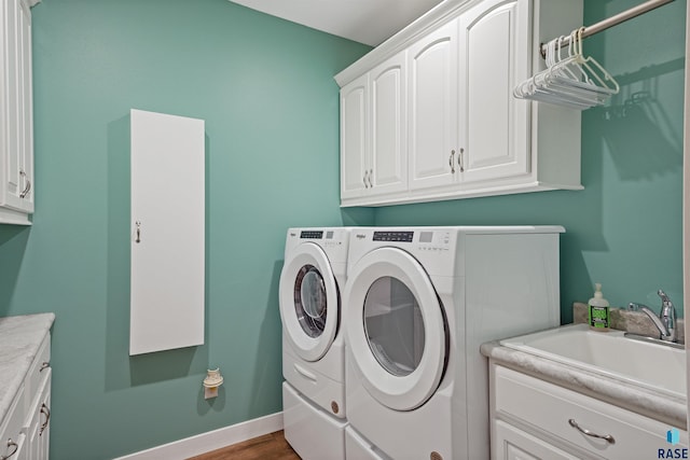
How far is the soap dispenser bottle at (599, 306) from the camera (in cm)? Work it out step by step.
Endpoints: (597, 283), (599, 330)
Physical span ≈ 19.2 cm
Apparent span = √((599 - 597)² + (330 - 283)²) = 47 px
Focal length ≈ 370 px
Depth = focal length × physical span / apparent span = 370 × 19.2 / 47 = 151.1 cm
